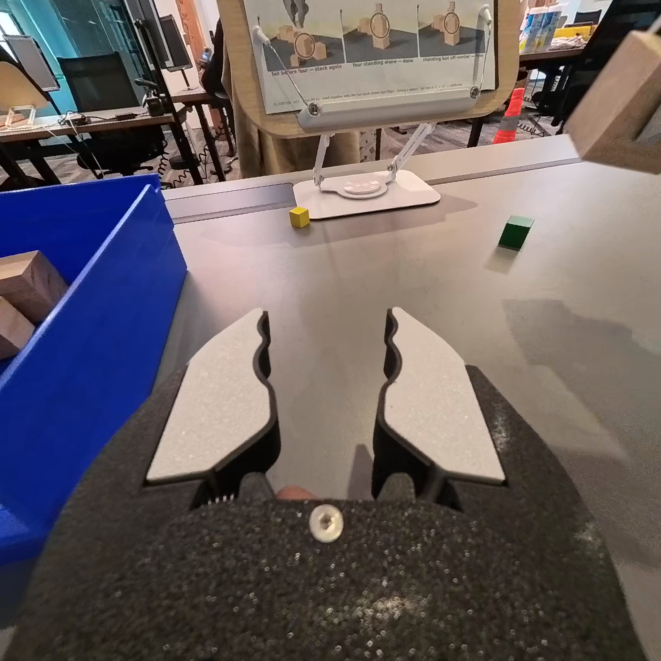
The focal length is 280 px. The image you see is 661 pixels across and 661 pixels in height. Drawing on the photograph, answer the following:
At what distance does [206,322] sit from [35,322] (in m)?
0.176

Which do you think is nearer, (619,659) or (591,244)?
(619,659)

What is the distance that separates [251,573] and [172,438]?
38mm

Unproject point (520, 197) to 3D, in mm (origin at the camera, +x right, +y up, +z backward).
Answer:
(290, 203, -423)

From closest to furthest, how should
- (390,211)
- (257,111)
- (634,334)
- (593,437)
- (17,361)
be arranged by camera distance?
(17,361)
(593,437)
(634,334)
(257,111)
(390,211)

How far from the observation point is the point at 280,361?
0.756 feet

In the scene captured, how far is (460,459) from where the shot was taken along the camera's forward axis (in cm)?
6.3

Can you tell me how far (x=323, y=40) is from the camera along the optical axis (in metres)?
0.296

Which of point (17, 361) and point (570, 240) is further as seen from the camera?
point (570, 240)

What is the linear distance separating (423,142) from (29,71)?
3.670 m

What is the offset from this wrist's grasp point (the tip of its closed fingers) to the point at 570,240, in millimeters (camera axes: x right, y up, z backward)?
(286, 97, -186)

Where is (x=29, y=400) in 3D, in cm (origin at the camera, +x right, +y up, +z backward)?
(-12.0, -2.8, -11.0)

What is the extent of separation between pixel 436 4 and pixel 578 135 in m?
0.262

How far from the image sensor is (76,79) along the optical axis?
2.086 m

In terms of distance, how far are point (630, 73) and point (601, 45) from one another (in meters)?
2.949

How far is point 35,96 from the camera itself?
1.732 metres

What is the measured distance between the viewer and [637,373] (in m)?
0.201

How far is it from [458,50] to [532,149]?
1.277 feet

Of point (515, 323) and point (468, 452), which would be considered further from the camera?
point (515, 323)

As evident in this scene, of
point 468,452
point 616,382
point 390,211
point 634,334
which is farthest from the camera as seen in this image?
point 390,211

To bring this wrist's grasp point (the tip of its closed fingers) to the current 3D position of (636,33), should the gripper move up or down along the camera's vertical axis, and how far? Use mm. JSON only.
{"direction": "up", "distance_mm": 163}

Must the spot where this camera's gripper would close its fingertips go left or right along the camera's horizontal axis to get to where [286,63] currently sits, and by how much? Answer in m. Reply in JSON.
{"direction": "left", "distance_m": 0.046}

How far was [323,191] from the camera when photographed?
1.583ft

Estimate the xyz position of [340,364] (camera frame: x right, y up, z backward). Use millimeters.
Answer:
(8, -28, -224)

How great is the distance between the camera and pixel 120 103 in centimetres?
216.2

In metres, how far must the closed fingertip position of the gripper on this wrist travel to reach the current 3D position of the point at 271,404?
0.075

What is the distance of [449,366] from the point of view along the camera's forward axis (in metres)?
0.090
